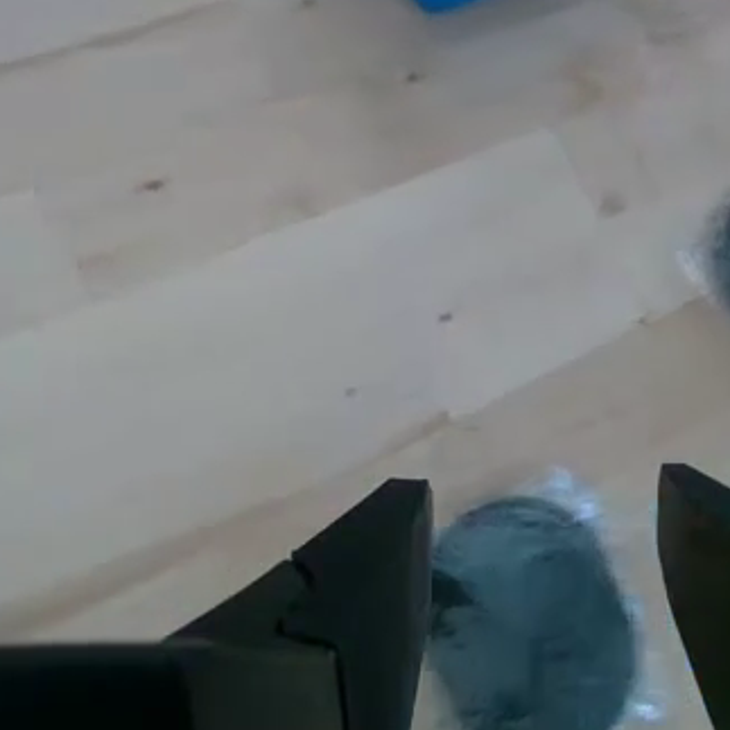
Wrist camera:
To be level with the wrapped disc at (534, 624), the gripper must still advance 0.124 m.
